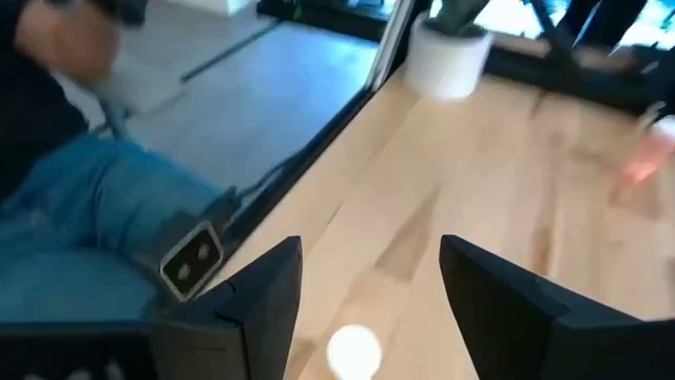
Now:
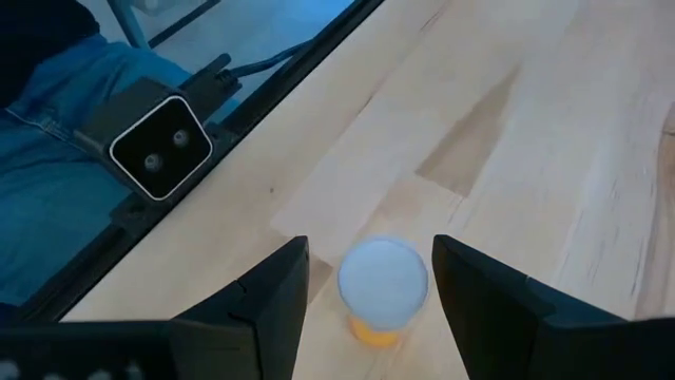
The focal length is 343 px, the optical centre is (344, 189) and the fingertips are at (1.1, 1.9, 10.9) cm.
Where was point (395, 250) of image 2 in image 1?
[361, 332]
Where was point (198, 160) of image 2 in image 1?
[212, 266]
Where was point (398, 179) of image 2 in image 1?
[359, 275]
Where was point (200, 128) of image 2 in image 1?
[216, 245]
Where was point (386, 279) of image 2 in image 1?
[356, 354]
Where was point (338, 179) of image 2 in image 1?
[315, 276]
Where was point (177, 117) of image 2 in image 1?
[203, 238]
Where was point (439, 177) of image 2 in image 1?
[388, 271]
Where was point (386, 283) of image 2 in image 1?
[356, 356]
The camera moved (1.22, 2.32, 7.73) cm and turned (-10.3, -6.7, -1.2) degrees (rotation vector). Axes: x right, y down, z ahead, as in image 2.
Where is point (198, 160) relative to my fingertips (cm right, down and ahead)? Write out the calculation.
In image 1: (212, 266)
Lens distortion: small
Corrected for the turn = (212, 266) rotated by (10.3, 6.7, 1.2) degrees = (258, 199)
Disparity in x = 258 - 198 = 60 px
Pixels from centre = 258 - 344 = -86 px
Depth = (focal length × move right - pixels from centre × move ahead) / disparity = (343 × 1.22 - (-86) × 7.73) / 60 = (418.46 - (-664.78)) / 60 = 1083.24 / 60 = 18.1 cm
Right of the camera = (x - centre x) × depth / focal length = (198 - 344) × 18.1 / 343 = -7.7 cm
Down from the camera = (y - centre y) × depth / focal length = (160 - 189) × 18.1 / 343 = -1.5 cm
Offset = (right, down, depth) - fingertips = (-7.7, -1.5, 18.1) - (1.1, 1.9, 10.9) = (-8.8, -3.4, 7.2) cm
Would the fingertips close on that exact spot? no
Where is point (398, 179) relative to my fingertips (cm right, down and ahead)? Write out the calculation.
In image 1: (359, 275)
Lens distortion: small
Corrected for the turn = (359, 275) rotated by (10.3, 6.7, 1.2) degrees = (398, 213)
Disparity in y = 213 - 179 = 34 px
Pixels from centre = 213 - 189 = 24 px
Depth = (focal length × move down - pixels from centre × move ahead) / disparity = (343 × 2.32 - 24 × 7.73) / 34 = (795.76 - 185.52) / 34 = 610.24 / 34 = 17.9 cm
Right of the camera = (x - centre x) × depth / focal length = (398 - 344) × 17.9 / 343 = 2.8 cm
Down from the camera = (y - centre y) × depth / focal length = (179 - 189) × 17.9 / 343 = -0.5 cm
Offset = (right, down, depth) - fingertips = (2.8, -0.5, 17.9) - (1.1, 1.9, 10.9) = (1.7, -2.4, 7.0) cm
Would the fingertips close on that exact spot? no
